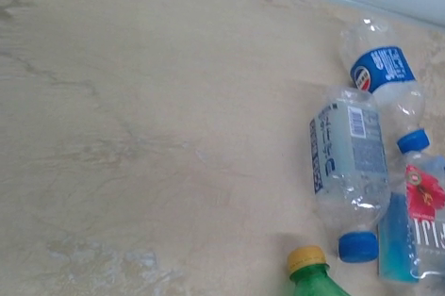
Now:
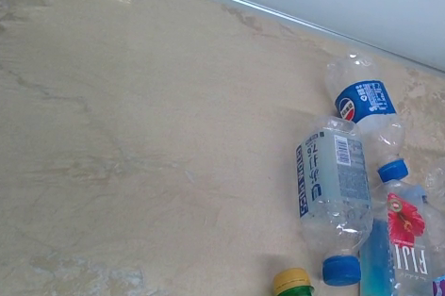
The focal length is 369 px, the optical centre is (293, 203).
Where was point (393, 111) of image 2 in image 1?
[412, 79]
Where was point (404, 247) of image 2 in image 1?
[424, 221]
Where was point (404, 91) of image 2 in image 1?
[426, 57]
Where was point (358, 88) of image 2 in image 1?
[374, 55]
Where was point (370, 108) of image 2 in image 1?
[386, 77]
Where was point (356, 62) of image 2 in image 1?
[372, 28]
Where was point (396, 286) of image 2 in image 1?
[415, 262]
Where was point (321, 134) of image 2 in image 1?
[333, 106]
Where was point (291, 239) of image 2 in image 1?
[306, 217]
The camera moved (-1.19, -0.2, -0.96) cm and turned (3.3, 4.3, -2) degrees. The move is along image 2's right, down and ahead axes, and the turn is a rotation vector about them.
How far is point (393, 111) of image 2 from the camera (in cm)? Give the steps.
Match in image 1: (412, 79)
Lens distortion: small
With the camera's turn undone = (412, 79) rotated by (-3.3, -4.3, 2) degrees = (384, 108)
Disparity in x = 384 − 393 = -9 px, too small to triangulate
Depth by eye ≈ 41.7 cm
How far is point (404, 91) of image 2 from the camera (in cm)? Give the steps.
Match in image 1: (426, 57)
Lens distortion: small
With the camera's turn undone = (426, 57) rotated by (-3.3, -4.3, 2) degrees = (398, 88)
Disparity in x = 398 − 404 = -6 px, too small to triangulate
Depth by eye ≈ 54.0 cm
